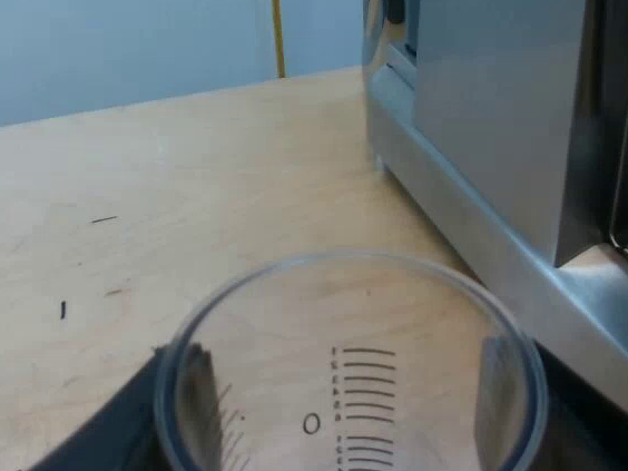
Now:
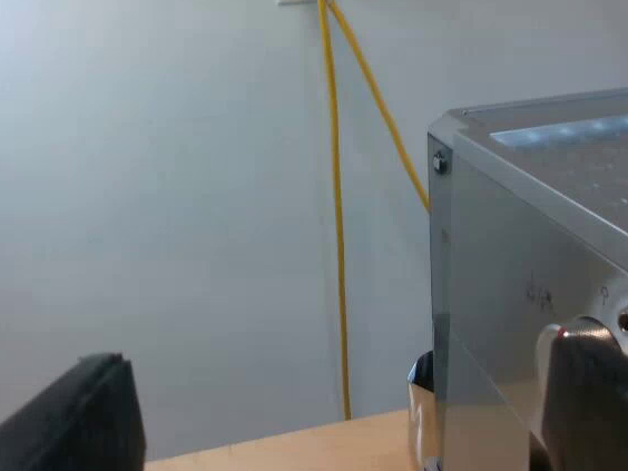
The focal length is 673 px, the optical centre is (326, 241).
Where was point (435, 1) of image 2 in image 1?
out of view
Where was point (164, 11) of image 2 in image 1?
out of view
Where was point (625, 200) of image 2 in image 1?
out of view
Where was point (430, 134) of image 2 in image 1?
out of view
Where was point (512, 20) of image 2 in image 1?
out of view
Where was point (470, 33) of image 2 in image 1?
out of view
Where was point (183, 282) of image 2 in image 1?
[73, 4]
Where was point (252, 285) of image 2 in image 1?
[162, 12]
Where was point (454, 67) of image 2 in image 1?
out of view
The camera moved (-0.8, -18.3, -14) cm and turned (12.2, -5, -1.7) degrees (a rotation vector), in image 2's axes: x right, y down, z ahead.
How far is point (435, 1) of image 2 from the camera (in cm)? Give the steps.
In image 1: out of view, so can't triangulate
Depth by eye ≈ 100.1 cm
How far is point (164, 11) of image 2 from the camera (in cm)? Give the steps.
In image 1: out of view, so can't triangulate
Depth by eye ≈ 94.1 cm
